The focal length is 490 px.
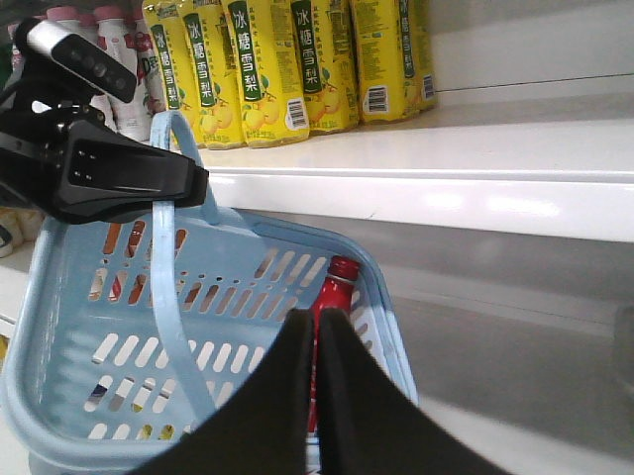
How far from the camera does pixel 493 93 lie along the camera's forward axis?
1.962 feet

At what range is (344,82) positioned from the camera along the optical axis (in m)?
0.532

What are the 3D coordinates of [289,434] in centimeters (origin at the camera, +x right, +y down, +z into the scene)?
(-0.3, 2.9, 6.6)

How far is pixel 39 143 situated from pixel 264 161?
0.190 m

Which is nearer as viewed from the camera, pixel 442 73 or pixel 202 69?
pixel 202 69

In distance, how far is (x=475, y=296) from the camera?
705mm

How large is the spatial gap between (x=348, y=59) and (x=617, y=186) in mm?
357

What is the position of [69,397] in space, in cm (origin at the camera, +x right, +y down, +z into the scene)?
(-13.3, 9.5, 26.8)

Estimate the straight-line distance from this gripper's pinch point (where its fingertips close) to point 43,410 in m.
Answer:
0.181

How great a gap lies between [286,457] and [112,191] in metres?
0.230

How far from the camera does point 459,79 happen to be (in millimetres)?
618

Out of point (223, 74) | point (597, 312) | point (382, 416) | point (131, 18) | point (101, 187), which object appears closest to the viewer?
point (382, 416)

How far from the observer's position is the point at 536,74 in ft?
1.853

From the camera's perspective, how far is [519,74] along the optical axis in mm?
575

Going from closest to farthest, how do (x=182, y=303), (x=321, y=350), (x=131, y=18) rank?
1. (x=321, y=350)
2. (x=182, y=303)
3. (x=131, y=18)

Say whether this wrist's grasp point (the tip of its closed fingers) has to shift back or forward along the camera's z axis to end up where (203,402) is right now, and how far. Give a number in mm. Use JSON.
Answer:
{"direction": "forward", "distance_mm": 103}

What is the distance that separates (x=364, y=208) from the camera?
0.331 m

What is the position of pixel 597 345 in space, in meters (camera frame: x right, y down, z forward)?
(0.343, 0.150, 0.596)

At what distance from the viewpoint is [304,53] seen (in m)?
0.518

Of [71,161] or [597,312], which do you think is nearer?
[71,161]

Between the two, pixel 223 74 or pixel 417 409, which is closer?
pixel 417 409

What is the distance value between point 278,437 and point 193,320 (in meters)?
0.337

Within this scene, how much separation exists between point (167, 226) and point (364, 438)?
18.5 centimetres

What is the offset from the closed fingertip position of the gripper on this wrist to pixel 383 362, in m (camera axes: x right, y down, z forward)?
(0.046, 0.064, 0.206)

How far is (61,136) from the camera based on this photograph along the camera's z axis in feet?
0.915

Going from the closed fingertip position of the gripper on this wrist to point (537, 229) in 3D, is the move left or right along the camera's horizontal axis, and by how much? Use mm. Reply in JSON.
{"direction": "right", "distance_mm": 119}

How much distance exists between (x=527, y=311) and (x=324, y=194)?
0.441 m
